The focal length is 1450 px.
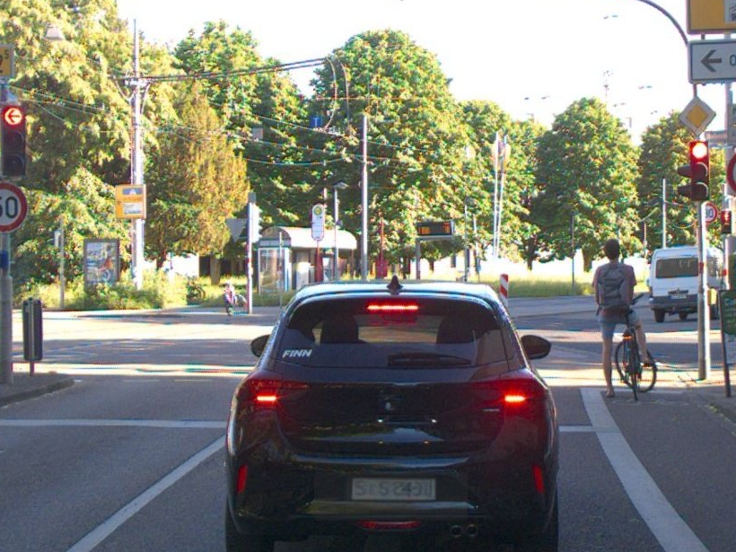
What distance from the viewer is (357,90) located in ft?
242

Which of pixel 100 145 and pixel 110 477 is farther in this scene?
pixel 100 145

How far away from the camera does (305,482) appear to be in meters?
7.03

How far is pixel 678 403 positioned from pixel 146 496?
8.63 meters

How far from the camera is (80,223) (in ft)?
198

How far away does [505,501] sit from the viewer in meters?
6.83

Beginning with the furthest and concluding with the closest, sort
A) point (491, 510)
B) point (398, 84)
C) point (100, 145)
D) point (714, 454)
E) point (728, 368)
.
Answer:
1. point (398, 84)
2. point (100, 145)
3. point (728, 368)
4. point (714, 454)
5. point (491, 510)

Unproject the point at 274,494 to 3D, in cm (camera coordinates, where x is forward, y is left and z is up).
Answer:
(698, 45, -100)

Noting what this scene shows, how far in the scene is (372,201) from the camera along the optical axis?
75.8 metres

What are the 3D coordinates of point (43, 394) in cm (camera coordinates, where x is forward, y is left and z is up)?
(1752, 385, -134)

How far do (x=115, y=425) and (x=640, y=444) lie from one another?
504cm

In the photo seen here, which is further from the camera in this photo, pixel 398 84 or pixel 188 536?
pixel 398 84

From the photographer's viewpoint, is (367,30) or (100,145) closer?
(100,145)

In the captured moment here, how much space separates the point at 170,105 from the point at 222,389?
4357cm

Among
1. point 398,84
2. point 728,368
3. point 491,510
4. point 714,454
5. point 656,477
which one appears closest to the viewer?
point 491,510

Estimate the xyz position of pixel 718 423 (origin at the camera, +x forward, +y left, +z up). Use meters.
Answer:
(14.54, -3.56, -1.42)

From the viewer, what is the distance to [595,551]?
736 cm

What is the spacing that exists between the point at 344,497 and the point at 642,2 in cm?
1199

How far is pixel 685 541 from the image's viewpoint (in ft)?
26.9

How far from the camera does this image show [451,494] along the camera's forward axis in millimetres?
6866

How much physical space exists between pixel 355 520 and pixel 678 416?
8846 millimetres

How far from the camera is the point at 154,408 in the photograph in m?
15.8

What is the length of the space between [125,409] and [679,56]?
7.68 metres
